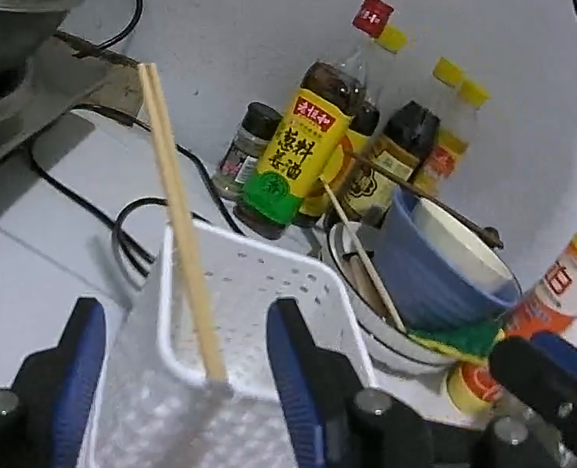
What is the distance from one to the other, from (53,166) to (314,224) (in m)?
0.305

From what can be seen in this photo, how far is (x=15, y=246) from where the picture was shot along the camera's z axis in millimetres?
303

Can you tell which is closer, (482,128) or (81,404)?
(81,404)

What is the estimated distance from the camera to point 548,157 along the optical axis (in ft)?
1.984

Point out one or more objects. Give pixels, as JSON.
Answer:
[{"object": "white perforated holder", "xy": [234, 354]}]

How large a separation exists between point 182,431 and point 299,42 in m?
0.454

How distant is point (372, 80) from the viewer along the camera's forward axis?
1.588ft

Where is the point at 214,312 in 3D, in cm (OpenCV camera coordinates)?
(-4.1, 4.5, 26.8)

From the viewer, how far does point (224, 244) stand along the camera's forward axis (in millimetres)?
240

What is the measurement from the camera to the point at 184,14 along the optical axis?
491 millimetres

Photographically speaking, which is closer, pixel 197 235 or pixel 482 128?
pixel 197 235

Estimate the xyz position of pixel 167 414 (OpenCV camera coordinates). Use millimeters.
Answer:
(-44, 72, 174)

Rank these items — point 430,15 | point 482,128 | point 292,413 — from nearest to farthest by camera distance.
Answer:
point 292,413, point 430,15, point 482,128

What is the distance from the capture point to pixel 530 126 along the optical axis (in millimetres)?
580

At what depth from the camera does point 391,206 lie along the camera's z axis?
0.430 m

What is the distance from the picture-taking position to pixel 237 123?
56.5 cm

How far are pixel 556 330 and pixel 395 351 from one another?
0.497 feet

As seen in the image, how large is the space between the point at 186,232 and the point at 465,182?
505 millimetres
